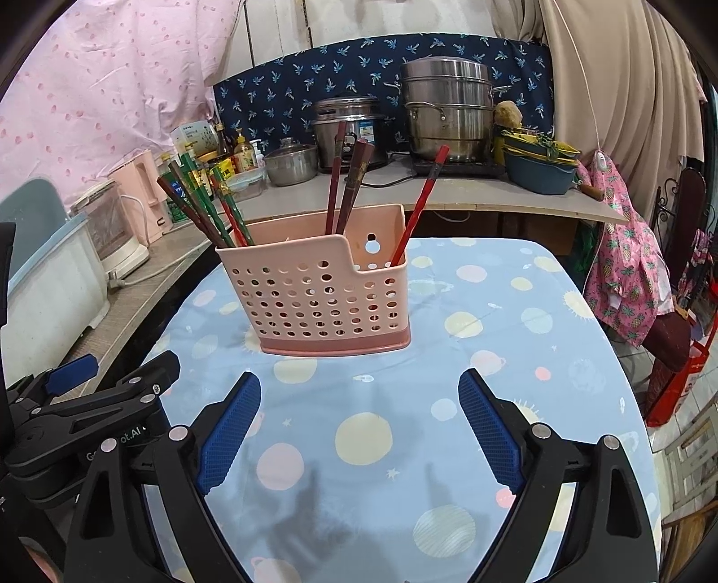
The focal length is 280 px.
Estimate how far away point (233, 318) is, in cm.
39.0
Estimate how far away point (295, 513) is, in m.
0.178
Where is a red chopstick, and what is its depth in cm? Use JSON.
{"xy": [442, 154], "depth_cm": 23.1}
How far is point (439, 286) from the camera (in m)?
0.383
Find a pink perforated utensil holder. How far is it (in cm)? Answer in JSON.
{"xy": [315, 294], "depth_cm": 26.2}
